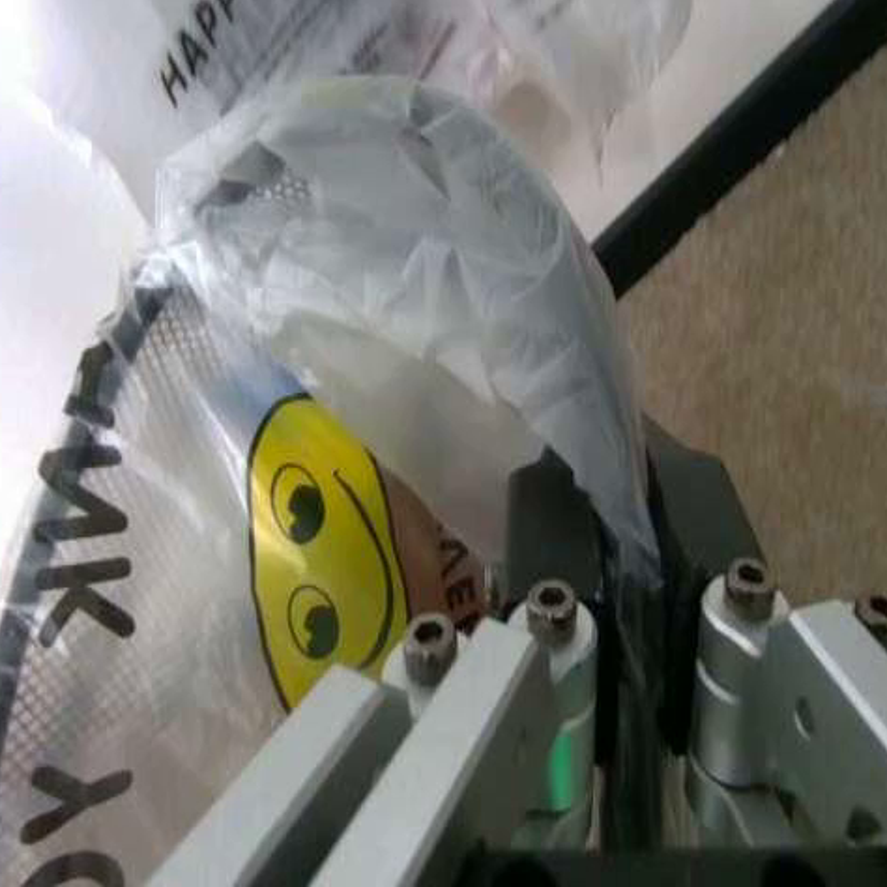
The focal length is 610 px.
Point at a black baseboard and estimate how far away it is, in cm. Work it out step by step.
Location: (687, 184)
Endpoints: (737, 100), (778, 143)
Apparent size = sqrt((778 - 737)**2 + (143 - 100)**2) = 59 px
Actual size ~ 4.4 cm
Depth = focal length * actual size / apparent size = 610 * 4.4 / 59 = 45.5 cm
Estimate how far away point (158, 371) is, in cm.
19.6
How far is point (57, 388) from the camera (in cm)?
45.5
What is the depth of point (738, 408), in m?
0.42
